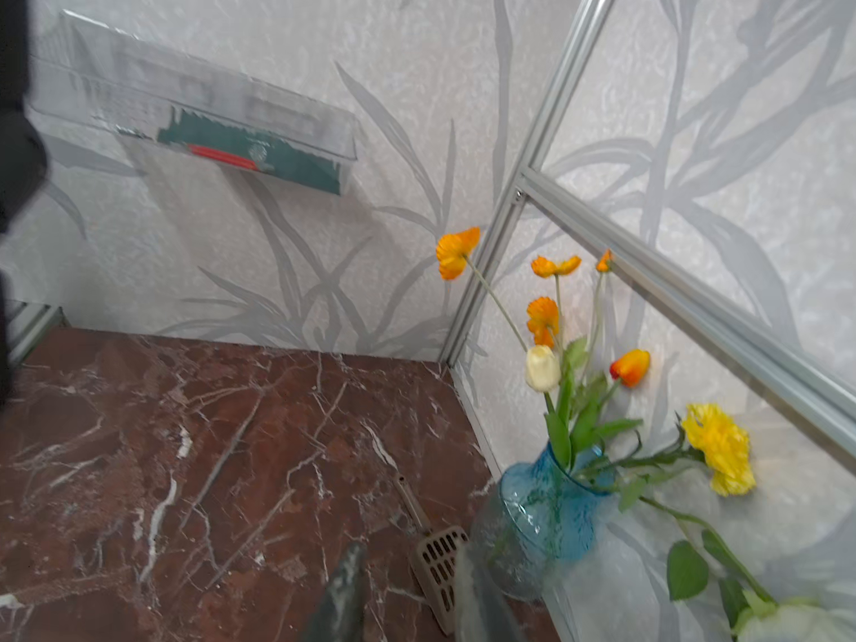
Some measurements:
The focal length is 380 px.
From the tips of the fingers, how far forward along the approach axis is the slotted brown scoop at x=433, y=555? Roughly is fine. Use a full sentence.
The forward distance from the fingertips along the approach axis to the slotted brown scoop at x=433, y=555 is 0.26 m.
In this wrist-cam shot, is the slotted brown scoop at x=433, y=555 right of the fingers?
yes
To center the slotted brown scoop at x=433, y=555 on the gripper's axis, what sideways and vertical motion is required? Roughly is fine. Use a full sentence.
Aligning the claw with the slotted brown scoop at x=433, y=555 in gripper coordinates takes 0.03 m right and 0.36 m down.
